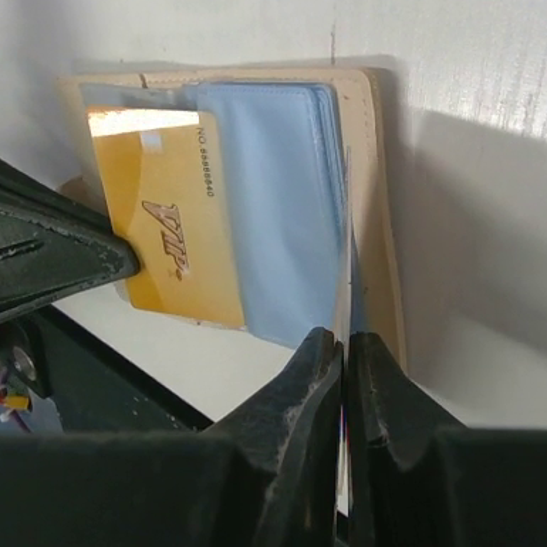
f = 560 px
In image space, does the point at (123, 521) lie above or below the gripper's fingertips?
In the photo, the point at (123, 521) is below the gripper's fingertips.
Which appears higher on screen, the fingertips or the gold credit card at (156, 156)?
In the picture, the gold credit card at (156, 156) appears higher than the fingertips.
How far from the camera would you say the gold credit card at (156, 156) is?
Approximately 198 mm.
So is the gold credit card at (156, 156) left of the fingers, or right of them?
The gold credit card at (156, 156)? left.
